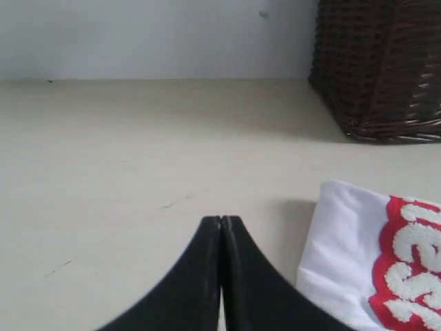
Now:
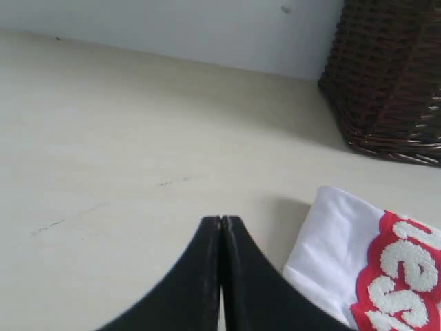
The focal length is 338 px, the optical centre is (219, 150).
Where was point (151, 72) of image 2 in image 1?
[143, 98]
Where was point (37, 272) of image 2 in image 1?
[53, 312]
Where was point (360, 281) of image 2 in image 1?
[375, 271]
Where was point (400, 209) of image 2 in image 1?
[408, 191]
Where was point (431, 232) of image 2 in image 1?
[439, 210]
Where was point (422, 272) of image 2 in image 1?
[436, 252]
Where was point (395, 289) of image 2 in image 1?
[413, 274]
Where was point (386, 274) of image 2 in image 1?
[401, 260]
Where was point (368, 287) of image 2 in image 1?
[385, 276]
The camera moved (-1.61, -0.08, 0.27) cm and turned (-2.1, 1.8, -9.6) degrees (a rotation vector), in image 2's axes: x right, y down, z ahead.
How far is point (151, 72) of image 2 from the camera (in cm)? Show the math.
In image 1: (143, 98)
Lens distortion: small
Corrected for the turn = (143, 98) rotated by (2.1, -1.8, 9.6) degrees = (142, 72)
Shift in x = 142 - 151 = -9 px, too small to triangulate
Estimated depth ≈ 58.8 cm
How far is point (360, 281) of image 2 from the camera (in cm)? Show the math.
In image 1: (375, 271)
Lens distortion: small
Corrected for the turn = (375, 271) rotated by (2.1, -1.8, 9.6) degrees = (340, 278)
Shift in x = 340 - 360 = -20 px
Pixels from centre = 340 - 219 = 121 px
Depth = (focal length × move right - pixels from centre × move ahead) / shift = (338 × (-1.61) - 121 × 0.27) / (-20) = (-544.18 - 32.67) / (-20) = -576.85 / (-20) = 28.8 cm
